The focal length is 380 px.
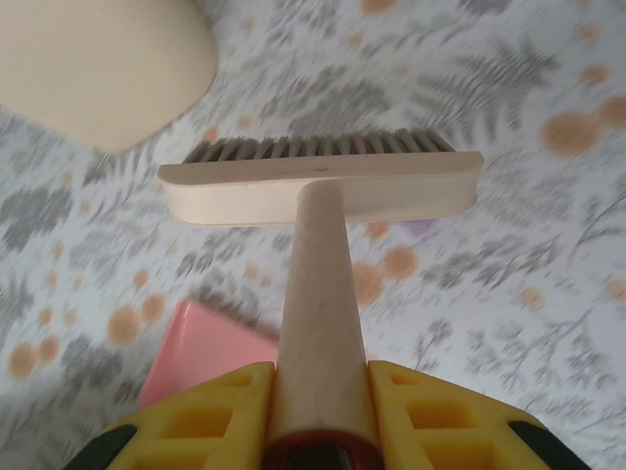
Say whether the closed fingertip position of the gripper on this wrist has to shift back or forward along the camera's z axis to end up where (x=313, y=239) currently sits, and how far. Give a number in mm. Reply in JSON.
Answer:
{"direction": "forward", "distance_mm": 35}

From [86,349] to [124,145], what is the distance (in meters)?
0.238

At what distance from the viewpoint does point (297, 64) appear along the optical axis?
418 millimetres

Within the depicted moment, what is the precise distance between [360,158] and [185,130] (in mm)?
329

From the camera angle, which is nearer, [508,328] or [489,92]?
[508,328]

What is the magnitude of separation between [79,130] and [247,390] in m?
0.437

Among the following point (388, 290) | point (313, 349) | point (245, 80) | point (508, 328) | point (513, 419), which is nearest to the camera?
point (513, 419)

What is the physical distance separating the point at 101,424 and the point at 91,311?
0.119 m

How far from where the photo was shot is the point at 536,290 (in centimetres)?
29.6

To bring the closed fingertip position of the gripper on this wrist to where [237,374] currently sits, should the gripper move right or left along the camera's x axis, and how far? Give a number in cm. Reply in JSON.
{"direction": "left", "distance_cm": 1.9}

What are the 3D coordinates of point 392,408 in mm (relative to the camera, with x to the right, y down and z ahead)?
(14, 33, 71)

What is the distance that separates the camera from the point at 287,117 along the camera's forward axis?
0.406m

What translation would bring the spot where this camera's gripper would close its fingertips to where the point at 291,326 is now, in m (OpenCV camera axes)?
(-0.007, -0.012, 0.003)

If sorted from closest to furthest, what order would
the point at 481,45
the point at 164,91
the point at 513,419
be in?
the point at 513,419 → the point at 481,45 → the point at 164,91

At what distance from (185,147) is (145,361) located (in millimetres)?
238

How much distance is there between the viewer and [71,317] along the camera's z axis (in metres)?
0.433

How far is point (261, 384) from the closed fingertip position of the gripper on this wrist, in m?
0.018

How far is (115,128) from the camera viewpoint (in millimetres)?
425

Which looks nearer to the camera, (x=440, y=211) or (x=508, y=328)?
(x=440, y=211)

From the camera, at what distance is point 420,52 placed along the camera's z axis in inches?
14.81

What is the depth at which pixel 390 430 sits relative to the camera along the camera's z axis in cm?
6.7

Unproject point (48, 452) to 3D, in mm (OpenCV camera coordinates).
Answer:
(-283, 230, 400)

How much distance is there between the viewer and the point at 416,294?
32.4cm

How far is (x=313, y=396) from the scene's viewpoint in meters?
0.076

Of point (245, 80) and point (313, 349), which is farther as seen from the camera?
point (245, 80)

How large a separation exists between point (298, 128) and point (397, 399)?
1.165 feet

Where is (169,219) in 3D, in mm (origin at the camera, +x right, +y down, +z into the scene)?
(-162, -16, 422)
